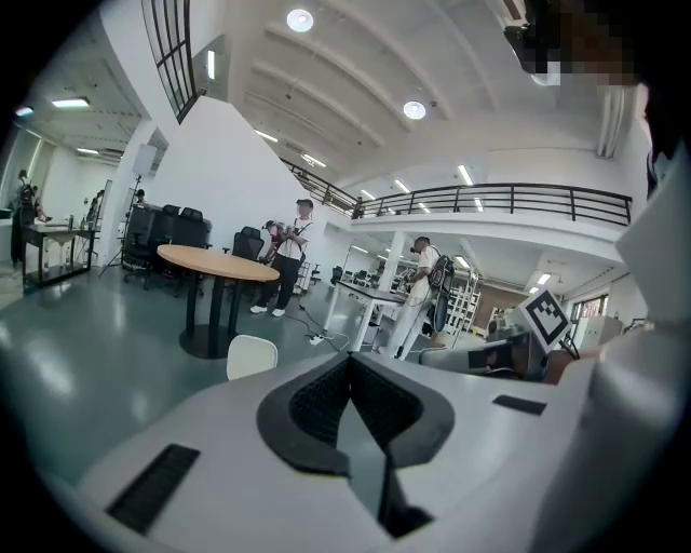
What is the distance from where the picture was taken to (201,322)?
1.304 meters

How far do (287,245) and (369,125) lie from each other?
564.9cm

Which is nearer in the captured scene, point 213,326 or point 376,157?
point 213,326

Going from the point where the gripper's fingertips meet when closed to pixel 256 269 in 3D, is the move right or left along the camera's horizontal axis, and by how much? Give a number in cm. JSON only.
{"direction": "left", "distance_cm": 71.2}

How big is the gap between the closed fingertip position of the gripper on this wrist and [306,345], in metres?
1.762

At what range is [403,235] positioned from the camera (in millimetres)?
4032

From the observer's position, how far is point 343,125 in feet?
15.167

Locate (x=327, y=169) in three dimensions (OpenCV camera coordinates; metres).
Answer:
(-0.902, -5.306, 7.165)

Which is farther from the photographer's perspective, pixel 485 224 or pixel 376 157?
pixel 376 157

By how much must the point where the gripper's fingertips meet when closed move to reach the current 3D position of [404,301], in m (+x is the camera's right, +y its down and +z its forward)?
(0.726, 0.264, 1.871)

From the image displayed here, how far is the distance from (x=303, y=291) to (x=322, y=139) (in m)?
6.194

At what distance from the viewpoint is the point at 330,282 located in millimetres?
6252

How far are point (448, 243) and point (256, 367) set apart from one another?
4653 mm

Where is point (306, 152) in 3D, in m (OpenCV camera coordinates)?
(-1.804, -5.612, 6.247)

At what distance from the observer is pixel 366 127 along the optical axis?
4494mm

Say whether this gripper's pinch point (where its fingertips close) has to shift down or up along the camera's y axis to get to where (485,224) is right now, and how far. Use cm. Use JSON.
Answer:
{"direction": "up", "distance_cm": 107.1}

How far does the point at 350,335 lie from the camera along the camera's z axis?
227.7 centimetres

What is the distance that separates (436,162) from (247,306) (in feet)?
19.410

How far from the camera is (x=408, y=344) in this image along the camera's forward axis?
5.749 ft

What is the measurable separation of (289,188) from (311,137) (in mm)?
4551

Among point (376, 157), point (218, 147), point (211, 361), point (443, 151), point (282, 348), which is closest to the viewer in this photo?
point (211, 361)

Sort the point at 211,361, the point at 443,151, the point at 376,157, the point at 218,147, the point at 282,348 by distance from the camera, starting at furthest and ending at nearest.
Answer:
the point at 376,157, the point at 443,151, the point at 218,147, the point at 282,348, the point at 211,361

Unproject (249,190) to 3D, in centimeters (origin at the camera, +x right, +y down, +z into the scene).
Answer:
(-184.4, -165.7, 266.5)

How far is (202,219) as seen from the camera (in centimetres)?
186.7

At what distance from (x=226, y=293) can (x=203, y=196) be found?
1.829 meters

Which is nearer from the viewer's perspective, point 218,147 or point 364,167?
point 218,147

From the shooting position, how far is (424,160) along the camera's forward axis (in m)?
4.064
